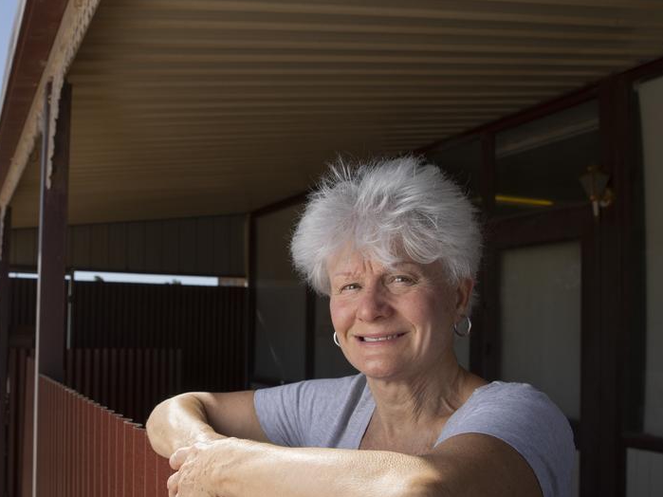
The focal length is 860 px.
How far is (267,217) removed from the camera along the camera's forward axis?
32.4ft

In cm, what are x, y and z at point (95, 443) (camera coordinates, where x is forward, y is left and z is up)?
(245, 69, -57)

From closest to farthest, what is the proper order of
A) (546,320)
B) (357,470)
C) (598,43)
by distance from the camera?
(357,470), (598,43), (546,320)

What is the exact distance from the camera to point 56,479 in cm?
337

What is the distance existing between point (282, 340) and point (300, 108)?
4755 millimetres

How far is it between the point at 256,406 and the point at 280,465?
36.5 inches

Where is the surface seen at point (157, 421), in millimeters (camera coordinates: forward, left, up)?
(1811, 370, -370)

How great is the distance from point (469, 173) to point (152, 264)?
19.7ft

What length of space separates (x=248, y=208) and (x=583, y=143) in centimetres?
550

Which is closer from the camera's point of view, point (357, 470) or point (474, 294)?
point (357, 470)

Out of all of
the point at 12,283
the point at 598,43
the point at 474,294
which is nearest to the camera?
the point at 474,294

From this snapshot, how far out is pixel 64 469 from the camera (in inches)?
124

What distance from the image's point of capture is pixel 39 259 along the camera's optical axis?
397cm

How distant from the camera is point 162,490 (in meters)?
1.68

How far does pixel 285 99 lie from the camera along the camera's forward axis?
4.96 m

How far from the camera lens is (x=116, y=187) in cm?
824

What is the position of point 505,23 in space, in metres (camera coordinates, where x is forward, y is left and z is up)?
(3.88, -0.76, 0.99)

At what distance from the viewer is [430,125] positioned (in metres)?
5.95

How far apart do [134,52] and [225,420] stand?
240 cm

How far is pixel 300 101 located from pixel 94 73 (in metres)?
1.29

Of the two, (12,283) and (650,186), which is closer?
(650,186)

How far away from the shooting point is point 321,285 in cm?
186

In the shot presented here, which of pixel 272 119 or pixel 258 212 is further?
pixel 258 212
